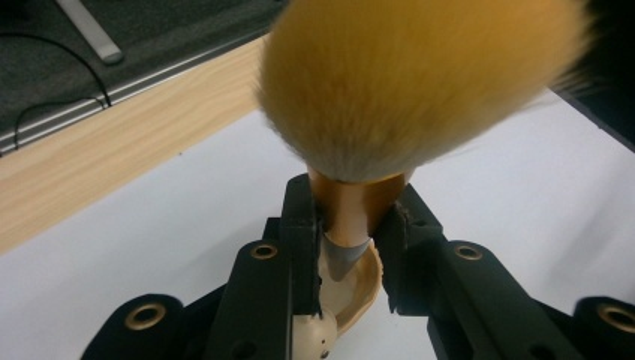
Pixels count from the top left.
Between the surface at (18, 89) and the surface at (2, 132), the distance is 173 millimetres.
Relative to the camera, the surface at (171, 135) sits at a depth of 321 millimetres.
The depth of the surface at (18, 89) is 1021 millimetres.
The surface at (171, 135) lies at a distance from the surface at (517, 212) of about 346 millimetres.
The estimated depth of the surface at (174, 194) from the camera is 271 millimetres.
Between the surface at (462, 203) and the surface at (2, 132), the greater distance from the camera belongs to the surface at (2, 132).
The range from the camera to the surface at (517, 212) is 313 millimetres.
The surface at (201, 165) is at a depth of 286 millimetres.
